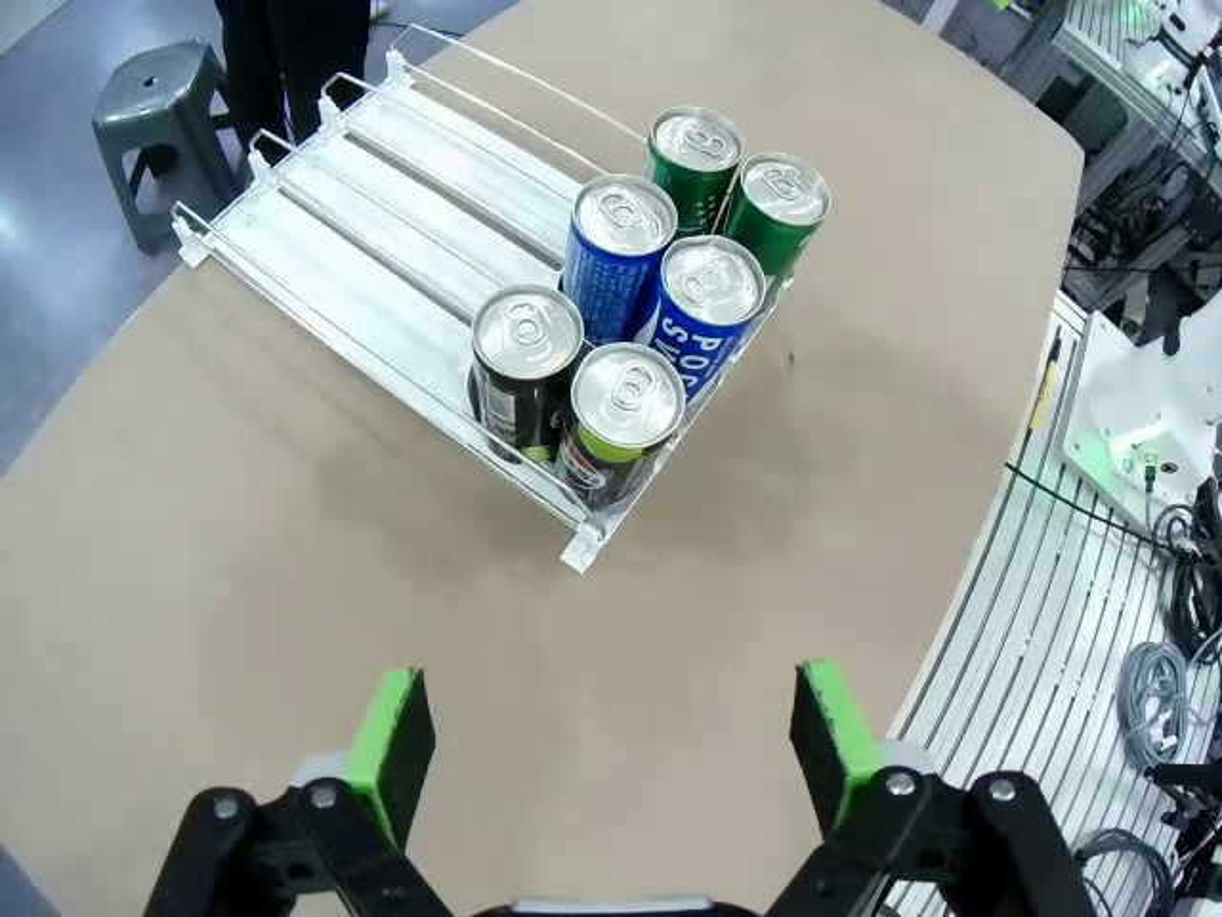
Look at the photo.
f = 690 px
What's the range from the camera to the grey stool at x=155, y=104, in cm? Somewhere near 104.7 centimetres.
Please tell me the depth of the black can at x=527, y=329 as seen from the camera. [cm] 31.2 centimetres from the camera.
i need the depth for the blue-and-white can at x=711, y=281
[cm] I'd estimate 31.5 centimetres.
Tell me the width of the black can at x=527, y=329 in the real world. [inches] I'd say 1.8 inches.
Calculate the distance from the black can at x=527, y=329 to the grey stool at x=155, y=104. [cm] Somewhere around 134.9 centimetres.
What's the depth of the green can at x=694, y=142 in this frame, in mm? Roughly 345 millimetres.
